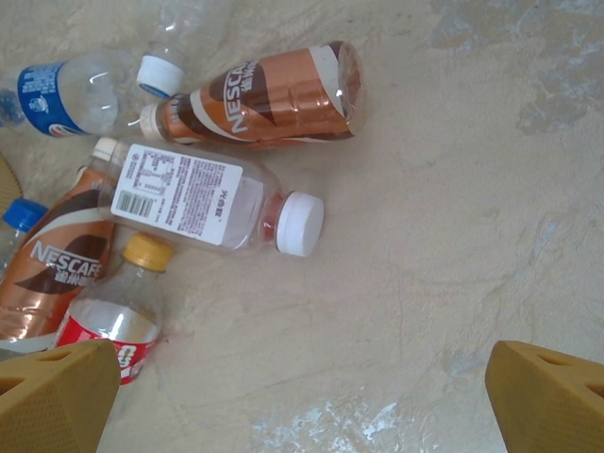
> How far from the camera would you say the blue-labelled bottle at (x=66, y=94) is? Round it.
approximately 27cm
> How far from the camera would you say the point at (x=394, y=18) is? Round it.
approximately 27cm
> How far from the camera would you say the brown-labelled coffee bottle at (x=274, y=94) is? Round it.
approximately 22cm
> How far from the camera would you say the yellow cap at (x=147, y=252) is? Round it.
approximately 25cm
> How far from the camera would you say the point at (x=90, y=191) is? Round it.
approximately 27cm
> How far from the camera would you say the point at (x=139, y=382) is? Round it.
approximately 28cm
